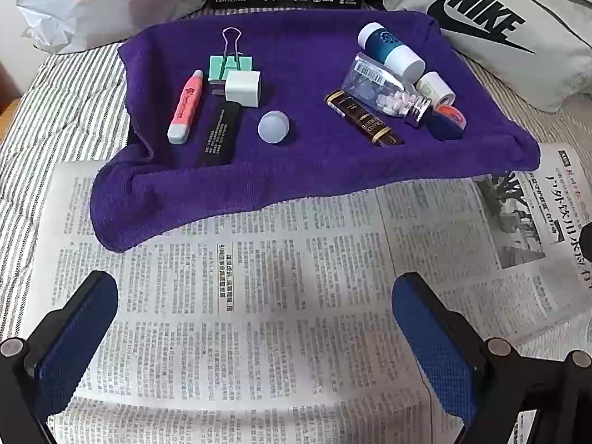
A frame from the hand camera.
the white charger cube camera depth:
28.5 cm
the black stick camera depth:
27.3 cm
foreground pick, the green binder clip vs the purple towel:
The purple towel
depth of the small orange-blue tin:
26.7 cm
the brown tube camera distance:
28.2 cm
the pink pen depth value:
29.1 cm
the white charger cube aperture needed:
3.1 cm
